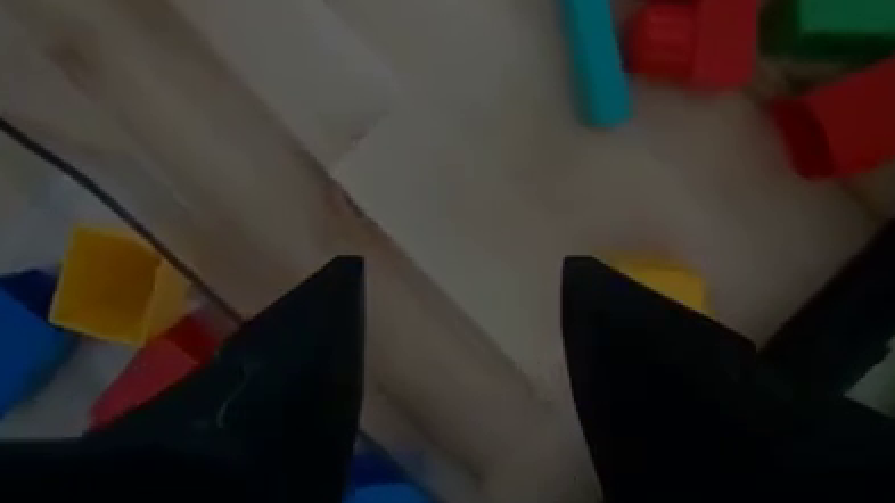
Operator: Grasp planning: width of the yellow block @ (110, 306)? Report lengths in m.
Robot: 0.040 metres
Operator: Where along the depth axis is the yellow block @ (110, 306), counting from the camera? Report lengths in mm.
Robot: 232 millimetres
